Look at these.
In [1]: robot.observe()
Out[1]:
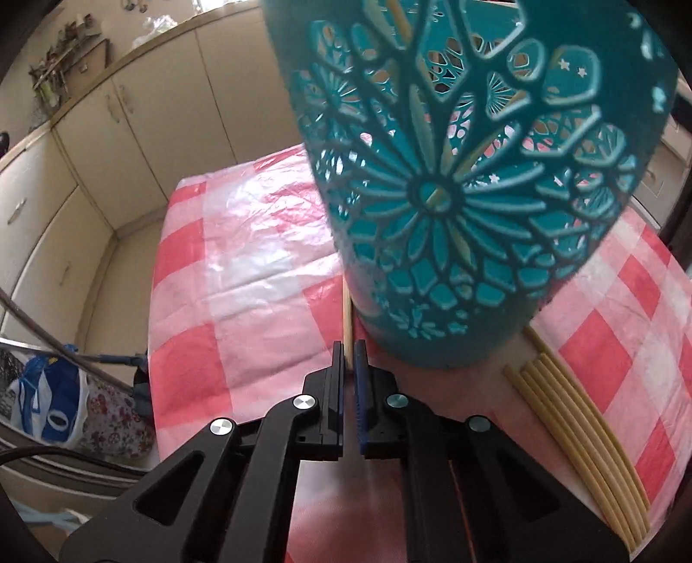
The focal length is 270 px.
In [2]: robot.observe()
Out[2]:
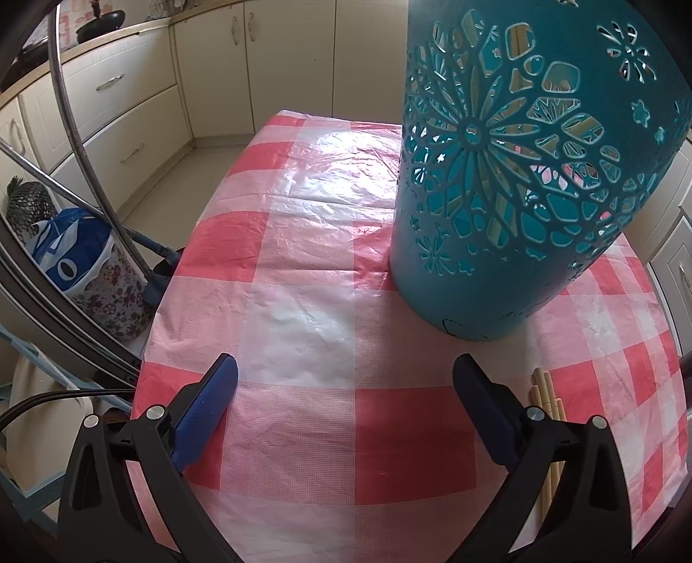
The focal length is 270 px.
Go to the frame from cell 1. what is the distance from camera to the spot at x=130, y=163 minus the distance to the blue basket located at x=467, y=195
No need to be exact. ~73cm
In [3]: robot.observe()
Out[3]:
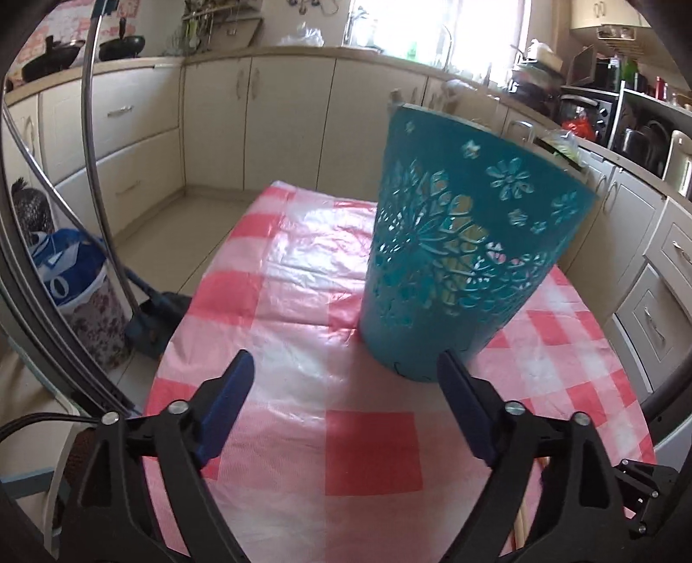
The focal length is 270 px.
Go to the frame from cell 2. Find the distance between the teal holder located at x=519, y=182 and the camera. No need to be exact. ~6cm
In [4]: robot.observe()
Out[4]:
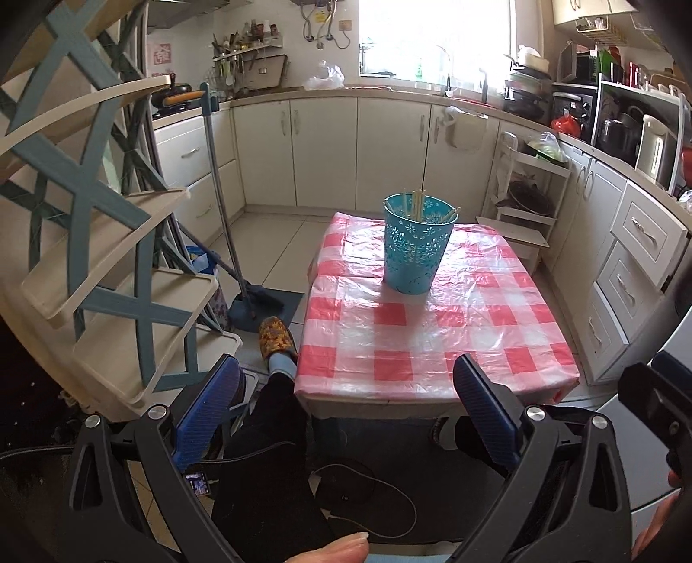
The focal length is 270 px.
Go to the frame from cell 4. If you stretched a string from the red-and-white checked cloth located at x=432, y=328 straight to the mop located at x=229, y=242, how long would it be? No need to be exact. ~58cm
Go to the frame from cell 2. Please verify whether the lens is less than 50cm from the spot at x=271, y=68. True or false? false
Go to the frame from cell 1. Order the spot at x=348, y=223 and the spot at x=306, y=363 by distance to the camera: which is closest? the spot at x=348, y=223
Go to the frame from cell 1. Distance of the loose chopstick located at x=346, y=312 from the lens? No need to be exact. ~14cm
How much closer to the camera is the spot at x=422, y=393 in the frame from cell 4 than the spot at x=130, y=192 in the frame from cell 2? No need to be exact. 46cm
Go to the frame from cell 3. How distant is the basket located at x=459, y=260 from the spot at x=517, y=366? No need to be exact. ~16cm
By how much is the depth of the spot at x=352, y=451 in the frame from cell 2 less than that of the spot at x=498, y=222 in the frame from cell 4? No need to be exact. 103cm
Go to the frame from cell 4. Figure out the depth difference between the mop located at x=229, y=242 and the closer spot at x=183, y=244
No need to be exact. ~17cm
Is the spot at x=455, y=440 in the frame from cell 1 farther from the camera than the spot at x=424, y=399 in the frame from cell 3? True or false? false
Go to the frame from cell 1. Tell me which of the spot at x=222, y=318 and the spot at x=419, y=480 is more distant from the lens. the spot at x=222, y=318
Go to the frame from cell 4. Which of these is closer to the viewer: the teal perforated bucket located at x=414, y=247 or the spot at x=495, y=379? the spot at x=495, y=379
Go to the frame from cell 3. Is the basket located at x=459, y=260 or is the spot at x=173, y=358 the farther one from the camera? the spot at x=173, y=358
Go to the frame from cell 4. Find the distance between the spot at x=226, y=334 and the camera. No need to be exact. ~53cm
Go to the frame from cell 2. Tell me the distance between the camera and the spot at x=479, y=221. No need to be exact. ~8cm
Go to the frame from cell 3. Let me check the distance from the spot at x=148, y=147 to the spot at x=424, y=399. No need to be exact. ~134cm
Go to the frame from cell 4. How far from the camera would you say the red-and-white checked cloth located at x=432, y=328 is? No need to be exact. ~44cm
